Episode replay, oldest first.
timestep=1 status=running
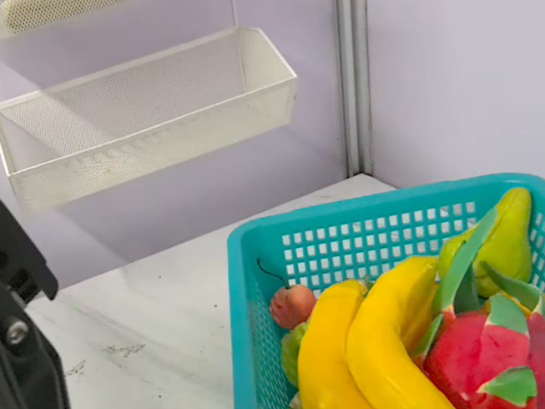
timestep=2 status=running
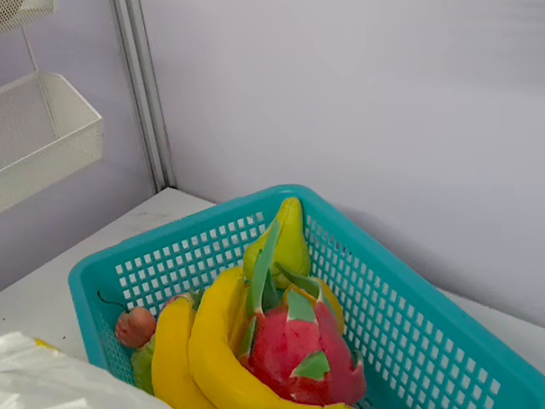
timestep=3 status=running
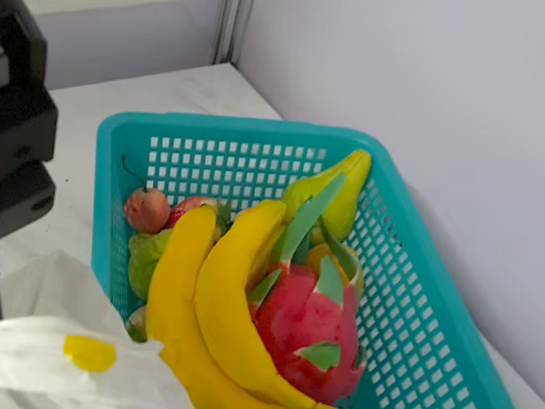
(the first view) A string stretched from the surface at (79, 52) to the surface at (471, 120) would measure 45.2 cm.
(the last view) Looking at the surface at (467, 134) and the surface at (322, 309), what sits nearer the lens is the surface at (322, 309).
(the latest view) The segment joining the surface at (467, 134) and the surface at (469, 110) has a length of 2.0 cm.
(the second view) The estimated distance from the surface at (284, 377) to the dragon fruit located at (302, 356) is 2.1 cm.
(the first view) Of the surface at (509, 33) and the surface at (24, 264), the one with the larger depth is the surface at (509, 33).
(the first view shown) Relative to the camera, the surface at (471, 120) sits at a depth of 69.9 cm.
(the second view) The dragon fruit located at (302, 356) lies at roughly 42.2 cm from the camera.
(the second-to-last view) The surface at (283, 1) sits 63.7 cm from the camera.
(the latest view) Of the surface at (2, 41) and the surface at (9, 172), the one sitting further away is the surface at (9, 172).
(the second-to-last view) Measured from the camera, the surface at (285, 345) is 42.9 cm away.
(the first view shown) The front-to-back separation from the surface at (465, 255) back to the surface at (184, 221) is 35.2 cm.
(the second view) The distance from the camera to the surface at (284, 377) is 41.4 cm.
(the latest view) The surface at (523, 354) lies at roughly 56.2 cm from the camera.
